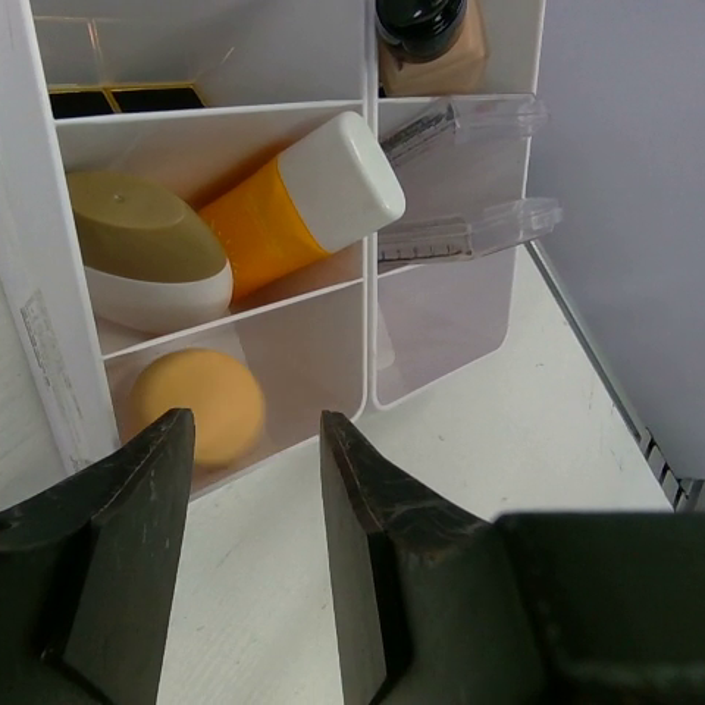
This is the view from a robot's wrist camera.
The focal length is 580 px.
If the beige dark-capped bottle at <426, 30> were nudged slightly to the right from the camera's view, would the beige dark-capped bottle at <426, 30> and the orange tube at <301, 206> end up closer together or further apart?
further apart
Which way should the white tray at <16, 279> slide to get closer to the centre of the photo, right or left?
right
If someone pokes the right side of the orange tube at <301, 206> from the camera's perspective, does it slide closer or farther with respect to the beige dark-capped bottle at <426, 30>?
farther
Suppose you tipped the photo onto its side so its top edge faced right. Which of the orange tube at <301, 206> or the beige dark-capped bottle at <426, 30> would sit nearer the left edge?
the orange tube
